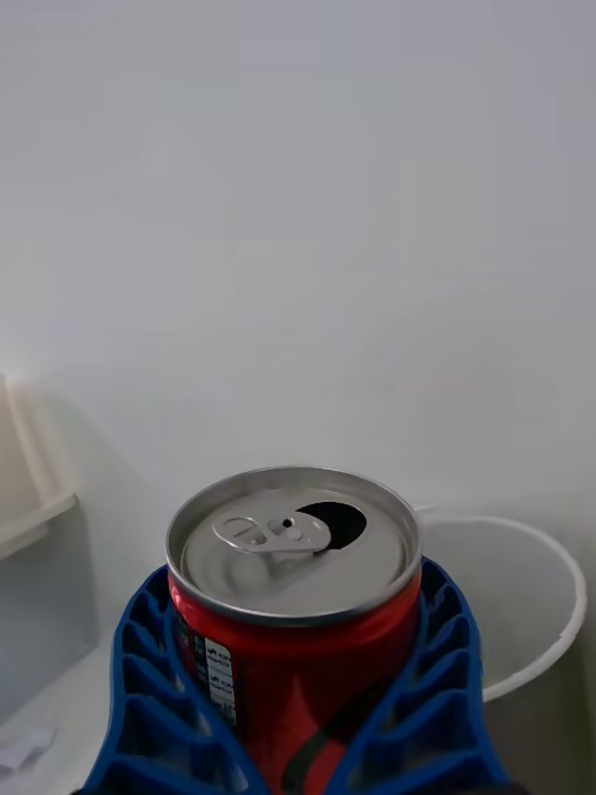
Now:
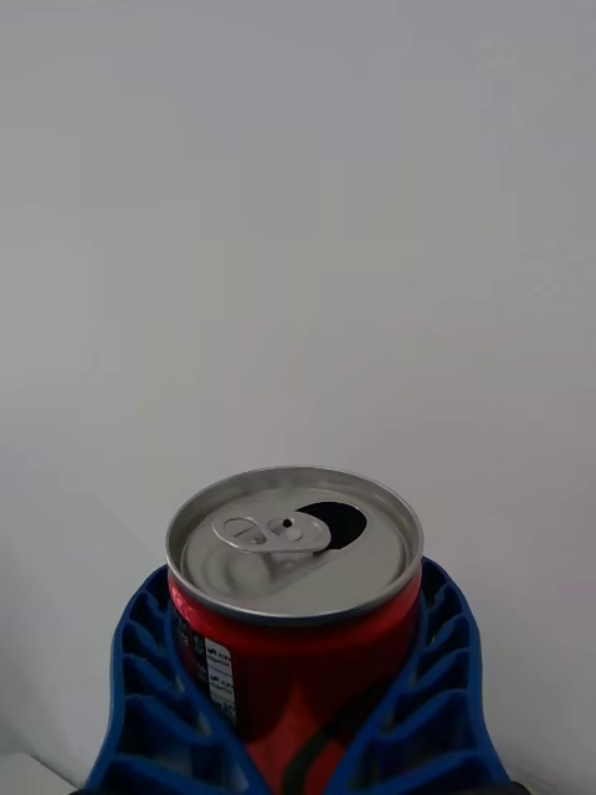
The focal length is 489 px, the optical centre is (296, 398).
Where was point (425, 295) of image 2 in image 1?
[427, 260]
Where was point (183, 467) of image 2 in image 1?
[283, 372]
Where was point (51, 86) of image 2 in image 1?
[197, 143]
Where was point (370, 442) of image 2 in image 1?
[401, 340]
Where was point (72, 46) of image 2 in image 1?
[215, 122]
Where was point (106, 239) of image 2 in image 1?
[233, 234]
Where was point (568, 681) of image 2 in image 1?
[503, 449]
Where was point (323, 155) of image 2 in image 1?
[373, 191]
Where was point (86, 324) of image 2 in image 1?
[215, 288]
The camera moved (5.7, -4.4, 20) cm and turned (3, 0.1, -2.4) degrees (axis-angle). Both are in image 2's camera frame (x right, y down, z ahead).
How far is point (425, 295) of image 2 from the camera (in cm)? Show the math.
In image 1: (427, 260)
Lens distortion: small
With the camera's turn undone = (427, 260) rotated by (-3, -0.1, 2.4) degrees = (429, 293)
Shift in x = 429 − 425 = 4 px, too small to triangulate
Depth by eye ≈ 18.7 cm
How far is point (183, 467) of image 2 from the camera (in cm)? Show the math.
In image 1: (283, 372)
Lens distortion: small
With the camera's turn undone = (283, 372) rotated by (-3, -0.1, 2.4) degrees = (283, 397)
Shift in x = 283 − 183 = 100 px
Pixels from centre = 283 − 296 = -13 px
Depth = (focal length × move right − pixels from centre × move ahead) ÷ shift = (489 × 5.7 − (-13) × 20) ÷ 100 = (2787.3 − (-260)) ÷ 100 = 3047.3 ÷ 100 = 30.5 cm
